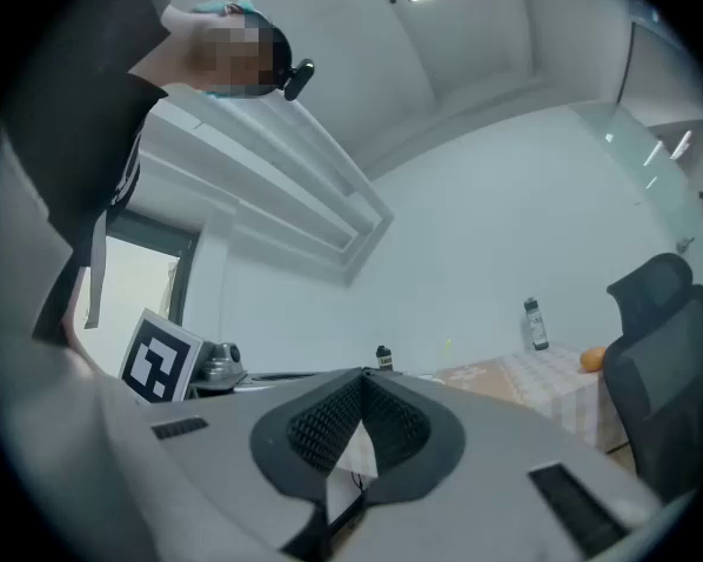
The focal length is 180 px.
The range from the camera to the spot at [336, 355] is 43.8in.
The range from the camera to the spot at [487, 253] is 35.0in.
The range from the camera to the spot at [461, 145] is 42.7in.
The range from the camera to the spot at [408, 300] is 44.6in.
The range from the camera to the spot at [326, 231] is 55.3in.
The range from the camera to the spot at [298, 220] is 48.7in.
